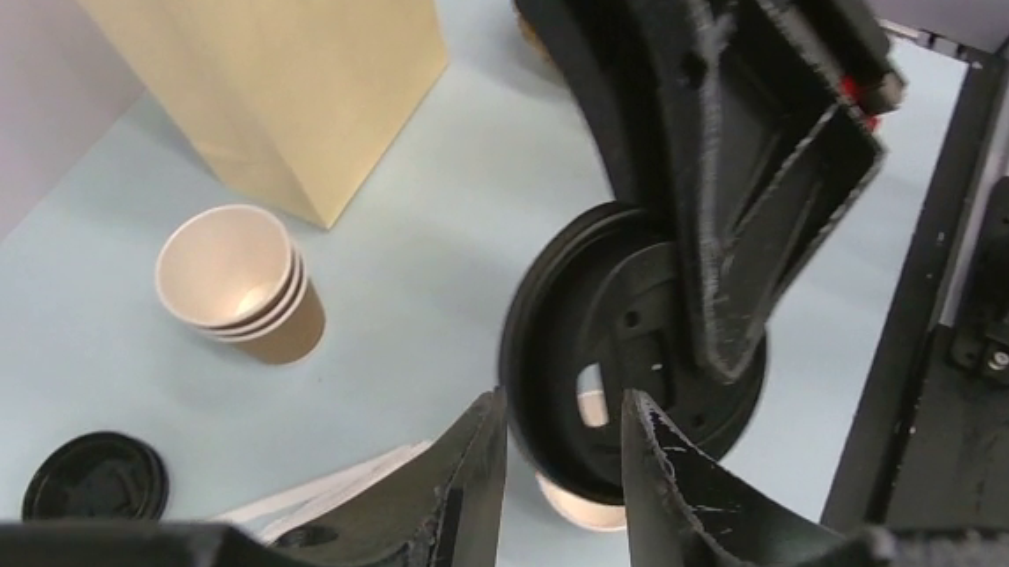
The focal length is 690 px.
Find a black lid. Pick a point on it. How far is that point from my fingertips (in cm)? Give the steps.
Where the fingertips would meet: pixel (561, 409), depth ≈ 14.9 cm
Black lid: pixel (103, 476), depth ≈ 48.9 cm
Ahead = object depth - fingertip depth = 48.9 - 14.9 = 34.0 cm
Right of the fingertips ≈ -33.3 cm
Down from the fingertips ≈ 8.9 cm
Total distance = sqrt(ahead^2 + right^2 + down^2) = sqrt(34.0^2 + (-33.3)^2 + 8.9^2) = 48.4 cm
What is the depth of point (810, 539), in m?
0.073
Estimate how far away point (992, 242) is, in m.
0.578
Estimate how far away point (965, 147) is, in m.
0.643
